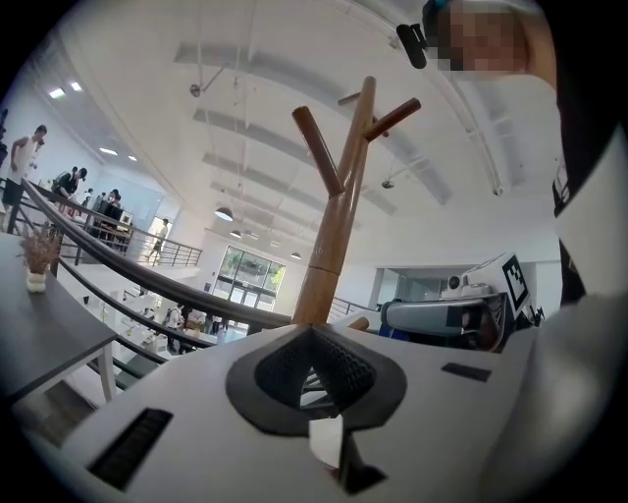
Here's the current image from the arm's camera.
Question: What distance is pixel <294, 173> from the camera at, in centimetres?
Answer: Roughly 356.0cm.

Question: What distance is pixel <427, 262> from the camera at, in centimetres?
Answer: Roughly 280.1cm.

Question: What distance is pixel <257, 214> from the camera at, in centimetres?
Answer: Roughly 555.1cm.

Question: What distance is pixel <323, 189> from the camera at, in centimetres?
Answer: Roughly 384.3cm.

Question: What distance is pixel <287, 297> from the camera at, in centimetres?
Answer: Roughly 620.3cm.

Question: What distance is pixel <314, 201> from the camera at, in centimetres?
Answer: Roughly 443.4cm.

